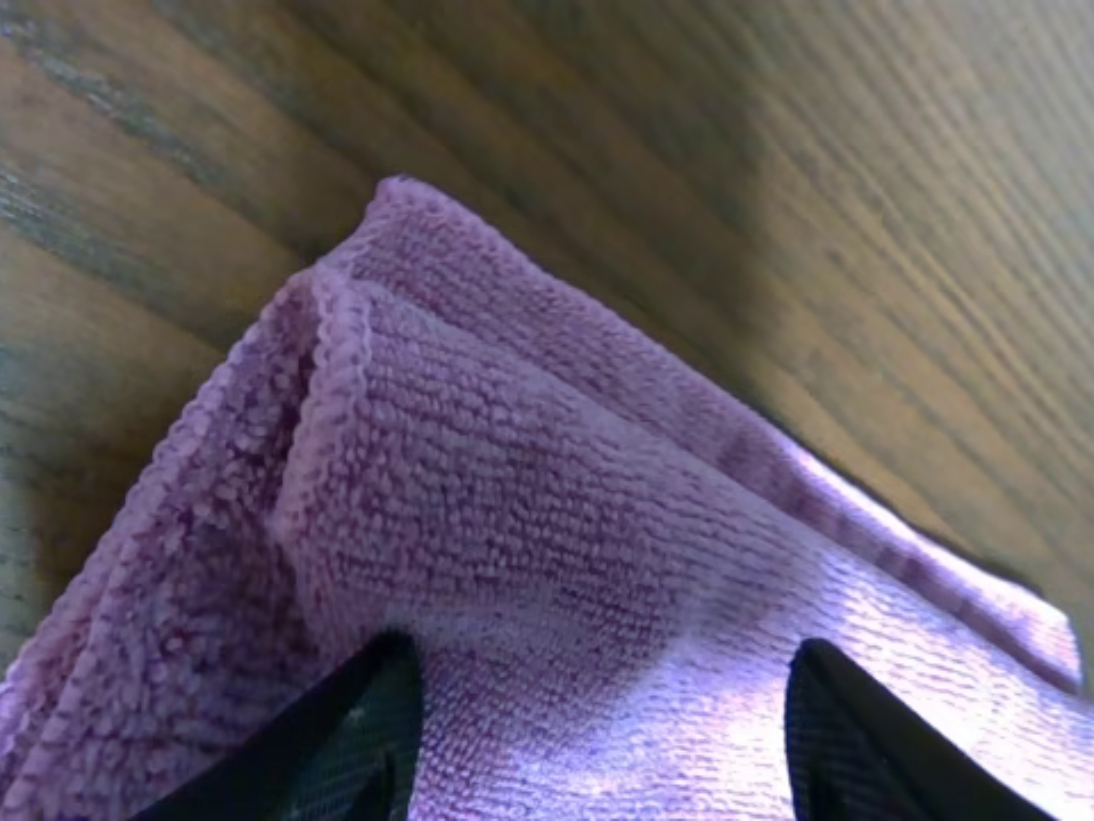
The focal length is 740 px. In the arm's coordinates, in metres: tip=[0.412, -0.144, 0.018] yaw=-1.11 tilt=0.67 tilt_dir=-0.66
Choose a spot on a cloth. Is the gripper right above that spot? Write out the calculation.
Cloth: pixel (456, 470)
Where the gripper would land: (537, 634)
Gap right in the image: about -0.012 m
Gap up in the image: about 0.026 m
Image right, in the arm's axes = (cos(yaw), sin(yaw)) = (cos(-1.11), sin(-1.11)) = (0.445, -0.896)
Image up, in the arm's axes = (-sin(yaw), cos(yaw)) = (0.896, 0.445)
Move = gap right * image right + gap up * image up = -0.012 * (0.445, -0.896) + 0.026 * (0.896, 0.445) = (0.018, 0.022) m
Target = tip + move = (0.412, -0.144) + (0.018, 0.022) = (0.430, -0.122) m
Distance to move = sqrt(0.018^2 + 0.022^2) = 0.028 m
Lined up (within 0.02 m)? 0.028 >= 0.02, so no
